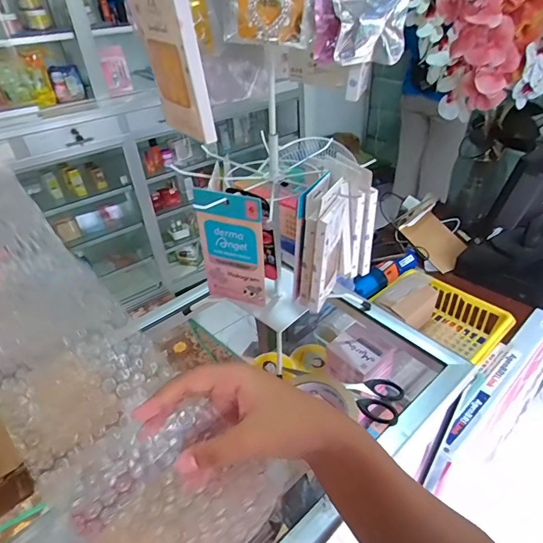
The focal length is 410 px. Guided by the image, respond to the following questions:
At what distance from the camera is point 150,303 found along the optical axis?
1.932 metres

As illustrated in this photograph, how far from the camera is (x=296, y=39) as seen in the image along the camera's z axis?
0.976 ft

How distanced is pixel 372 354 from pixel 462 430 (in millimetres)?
280

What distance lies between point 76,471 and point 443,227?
1076 mm

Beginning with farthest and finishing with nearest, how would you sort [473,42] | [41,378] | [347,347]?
1. [473,42]
2. [347,347]
3. [41,378]

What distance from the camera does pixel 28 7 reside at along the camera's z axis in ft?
5.334

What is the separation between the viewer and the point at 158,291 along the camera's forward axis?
196.6 centimetres

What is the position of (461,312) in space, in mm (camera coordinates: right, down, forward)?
(421, 93, 877)

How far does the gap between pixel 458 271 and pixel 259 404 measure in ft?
2.859

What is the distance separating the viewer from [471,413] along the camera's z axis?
2.341 ft

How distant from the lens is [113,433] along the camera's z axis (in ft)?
0.944

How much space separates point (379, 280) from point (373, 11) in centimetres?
65.6

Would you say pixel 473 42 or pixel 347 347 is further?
pixel 473 42

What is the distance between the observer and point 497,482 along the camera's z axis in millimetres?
1385

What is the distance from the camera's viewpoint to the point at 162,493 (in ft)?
0.900

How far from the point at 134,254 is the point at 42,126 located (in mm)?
939

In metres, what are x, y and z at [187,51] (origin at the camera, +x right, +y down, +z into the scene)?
(-0.061, -0.161, 0.311)

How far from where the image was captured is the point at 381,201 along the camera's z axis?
1200mm

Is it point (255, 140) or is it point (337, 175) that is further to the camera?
point (255, 140)

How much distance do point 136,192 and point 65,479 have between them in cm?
163.0

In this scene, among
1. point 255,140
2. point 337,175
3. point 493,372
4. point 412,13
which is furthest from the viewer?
point 255,140

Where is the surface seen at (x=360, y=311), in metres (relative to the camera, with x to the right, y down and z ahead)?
(0.133, 0.061, 0.597)
